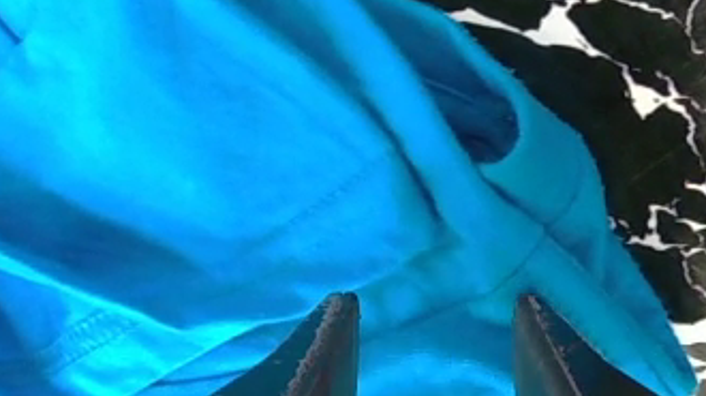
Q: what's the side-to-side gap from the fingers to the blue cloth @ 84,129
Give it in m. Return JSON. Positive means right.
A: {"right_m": -0.070}
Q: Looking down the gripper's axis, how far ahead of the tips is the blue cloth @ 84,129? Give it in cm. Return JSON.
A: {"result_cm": 3.9}
